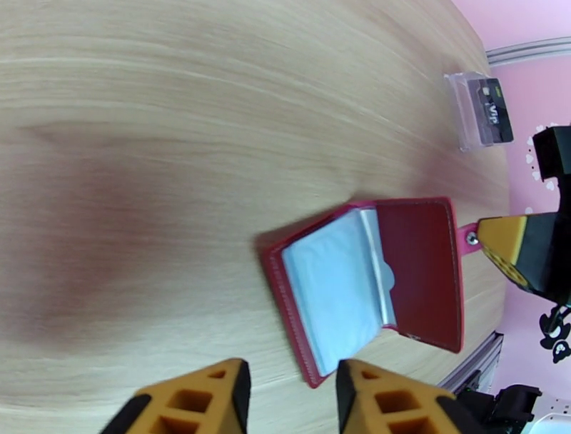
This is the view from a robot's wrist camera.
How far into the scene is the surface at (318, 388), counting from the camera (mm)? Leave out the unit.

189

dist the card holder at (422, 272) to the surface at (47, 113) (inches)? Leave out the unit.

9.2

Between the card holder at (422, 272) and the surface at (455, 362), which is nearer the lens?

card holder at (422, 272)

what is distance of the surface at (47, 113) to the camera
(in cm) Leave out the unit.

9.5

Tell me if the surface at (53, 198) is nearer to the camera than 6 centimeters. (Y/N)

N

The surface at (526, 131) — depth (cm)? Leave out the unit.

52.4

